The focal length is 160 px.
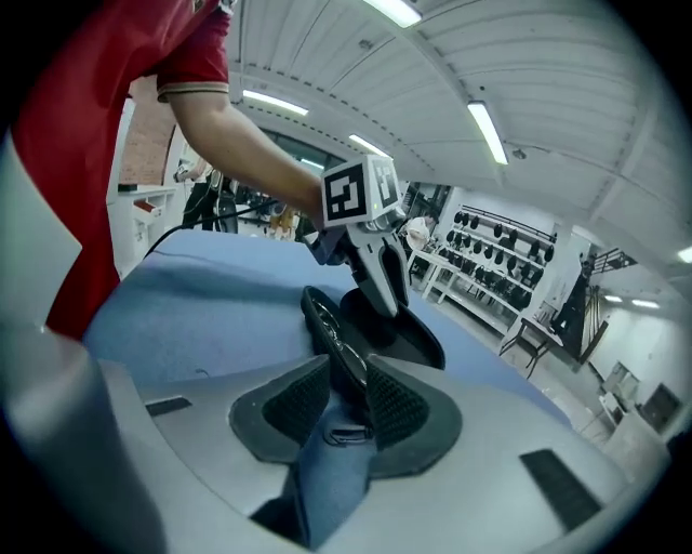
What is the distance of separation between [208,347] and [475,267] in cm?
361.6

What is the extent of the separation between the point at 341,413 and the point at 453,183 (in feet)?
18.023

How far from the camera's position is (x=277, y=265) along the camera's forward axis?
12.96 inches

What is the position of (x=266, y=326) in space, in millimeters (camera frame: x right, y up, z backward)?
(-98, -61, -178)

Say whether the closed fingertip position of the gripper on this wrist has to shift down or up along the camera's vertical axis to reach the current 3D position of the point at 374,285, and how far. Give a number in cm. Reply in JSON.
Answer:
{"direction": "up", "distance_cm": 4.2}

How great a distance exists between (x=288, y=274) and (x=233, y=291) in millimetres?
116

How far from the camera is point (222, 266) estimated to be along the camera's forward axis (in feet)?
0.820

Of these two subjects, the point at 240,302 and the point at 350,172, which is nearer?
the point at 350,172

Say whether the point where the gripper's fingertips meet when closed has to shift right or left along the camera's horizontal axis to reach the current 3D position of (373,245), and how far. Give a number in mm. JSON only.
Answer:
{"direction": "right", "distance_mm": 35}

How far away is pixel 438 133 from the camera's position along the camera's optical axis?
2.166m

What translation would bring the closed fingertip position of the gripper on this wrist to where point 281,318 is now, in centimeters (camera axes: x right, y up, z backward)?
(-8.0, -0.4, -9.3)

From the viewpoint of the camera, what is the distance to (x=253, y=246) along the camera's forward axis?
1.241 ft

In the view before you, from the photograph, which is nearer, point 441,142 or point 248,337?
point 248,337

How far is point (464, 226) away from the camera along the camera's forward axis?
2.821m

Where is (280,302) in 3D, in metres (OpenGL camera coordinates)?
(-0.100, -0.040, -0.227)

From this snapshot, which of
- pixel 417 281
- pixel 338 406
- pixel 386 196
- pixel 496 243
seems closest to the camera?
pixel 338 406

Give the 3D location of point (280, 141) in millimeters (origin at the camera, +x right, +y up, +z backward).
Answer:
(-1897, 3722, -3591)

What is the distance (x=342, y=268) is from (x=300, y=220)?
215.5 centimetres

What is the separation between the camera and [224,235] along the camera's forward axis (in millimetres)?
377

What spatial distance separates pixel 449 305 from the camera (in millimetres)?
2871

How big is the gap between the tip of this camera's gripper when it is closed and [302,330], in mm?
101

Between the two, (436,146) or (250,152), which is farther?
(436,146)

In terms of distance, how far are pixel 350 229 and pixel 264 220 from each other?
4.732 m

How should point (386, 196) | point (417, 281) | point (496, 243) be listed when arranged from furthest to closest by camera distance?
point (417, 281) → point (496, 243) → point (386, 196)

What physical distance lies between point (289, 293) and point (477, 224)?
364.5 cm

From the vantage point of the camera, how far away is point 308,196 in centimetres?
19.2

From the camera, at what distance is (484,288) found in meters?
2.494
